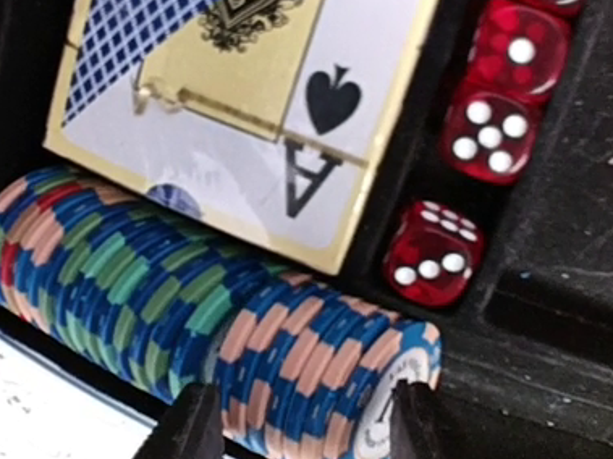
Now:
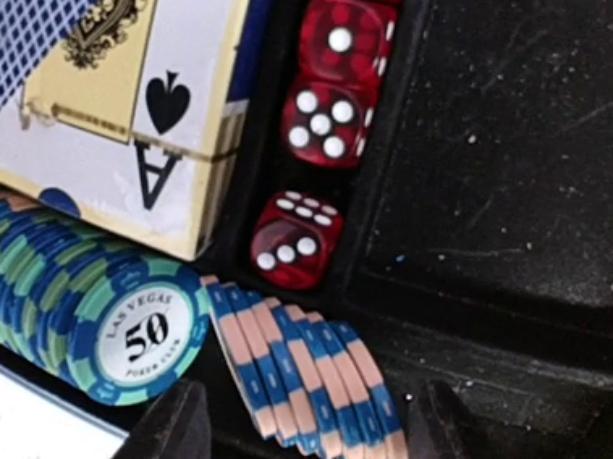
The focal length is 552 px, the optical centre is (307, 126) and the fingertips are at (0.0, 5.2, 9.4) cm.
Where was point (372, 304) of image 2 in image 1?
[503, 323]
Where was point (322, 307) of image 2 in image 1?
[451, 325]
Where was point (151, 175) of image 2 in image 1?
[301, 180]
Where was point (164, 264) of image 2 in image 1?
[288, 273]
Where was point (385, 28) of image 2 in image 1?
[564, 43]
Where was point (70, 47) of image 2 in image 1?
[210, 24]
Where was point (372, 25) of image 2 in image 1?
[555, 39]
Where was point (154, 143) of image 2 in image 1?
[310, 144]
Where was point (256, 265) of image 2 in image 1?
[392, 280]
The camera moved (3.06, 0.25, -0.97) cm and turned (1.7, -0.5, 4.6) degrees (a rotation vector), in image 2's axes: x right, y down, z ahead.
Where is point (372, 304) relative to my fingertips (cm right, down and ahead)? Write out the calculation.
Same point in image 1: (503, 323)
Lens distortion: too large to triangulate
Depth ≈ 11.1 cm
Right of the camera ≈ 1.4 cm
Down from the camera ≈ 3.7 cm
Offset = (right, down, depth) - fingertips = (1.4, 3.7, 11.1) - (0.0, 5.2, 9.4) = (1.4, -1.5, 1.7) cm
Between the fingers? no
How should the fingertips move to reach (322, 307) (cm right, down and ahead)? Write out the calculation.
Same point in image 1: (451, 325)
Lens distortion: significant, but it mostly cancels in the depth
Corrected for the turn = (451, 325) rotated by (-1.7, 0.5, -4.6) degrees = (474, 332)
Shift in x = 474 - 322 = 152 px
Pixels from centre = 474 - 307 = 167 px
Depth = (focal length · move right - pixels from centre · move ahead) / shift = (552 · 3.06 - 167 · (-0.97)) / 152 = (1689.12 - (-161.99)) / 152 = 1851.11 / 152 = 12.2 cm
Right of the camera ≈ 0.3 cm
Down from the camera ≈ 4.2 cm
Offset = (right, down, depth) - fingertips = (0.3, 4.2, 12.2) - (0.0, 5.2, 9.4) = (0.3, -1.0, 2.8) cm
Between the fingers? no
